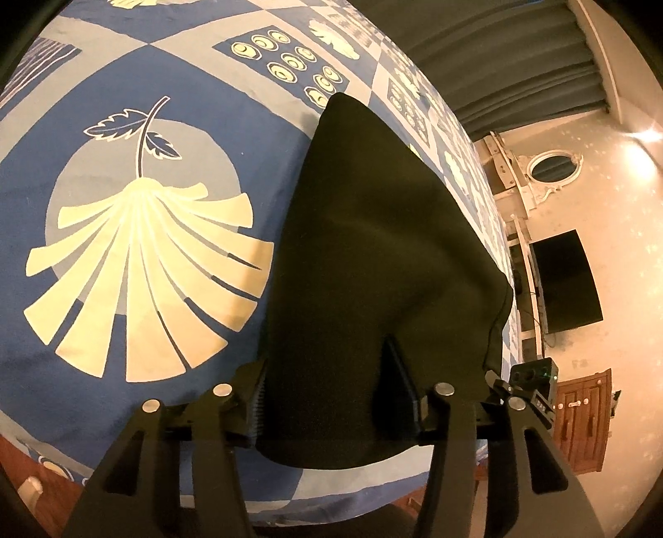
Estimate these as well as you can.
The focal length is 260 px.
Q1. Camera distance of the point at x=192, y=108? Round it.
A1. Approximately 12cm.

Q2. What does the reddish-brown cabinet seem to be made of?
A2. It seems to be made of wood.

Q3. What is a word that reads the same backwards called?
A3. A palindrome

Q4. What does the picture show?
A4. A gripper is at a folded dark cloth on a bed with a blue patterned cover, with a screen and a mirror in the background.

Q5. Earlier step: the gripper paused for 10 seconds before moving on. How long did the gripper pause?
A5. 10 seconds

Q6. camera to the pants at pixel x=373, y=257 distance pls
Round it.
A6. Approximately 14cm.

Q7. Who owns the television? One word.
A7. Unknown

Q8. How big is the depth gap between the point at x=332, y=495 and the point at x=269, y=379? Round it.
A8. Approximately 3cm.

